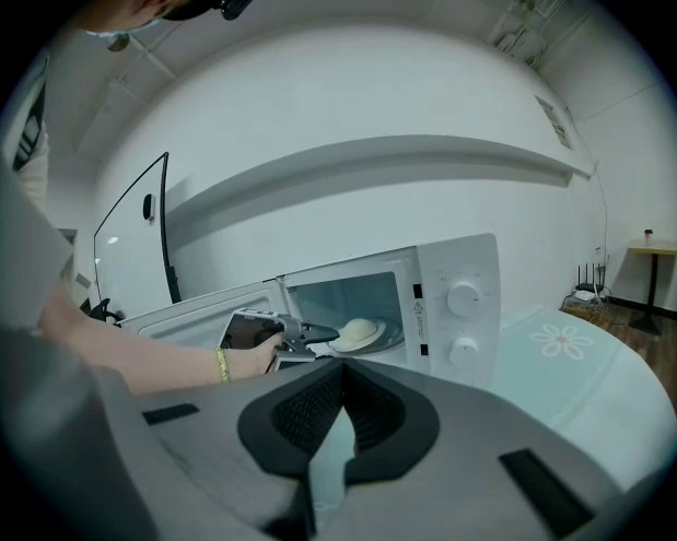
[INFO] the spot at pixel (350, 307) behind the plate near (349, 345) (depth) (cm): 26
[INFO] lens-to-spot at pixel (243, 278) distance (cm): 79
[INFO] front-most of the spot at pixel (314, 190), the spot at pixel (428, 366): spot at pixel (428, 366)
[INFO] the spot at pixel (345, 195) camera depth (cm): 75
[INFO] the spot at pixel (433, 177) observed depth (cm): 73
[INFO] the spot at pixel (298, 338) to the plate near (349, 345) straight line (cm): 18
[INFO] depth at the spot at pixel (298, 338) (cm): 22
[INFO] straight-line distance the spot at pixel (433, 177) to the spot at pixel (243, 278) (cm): 112
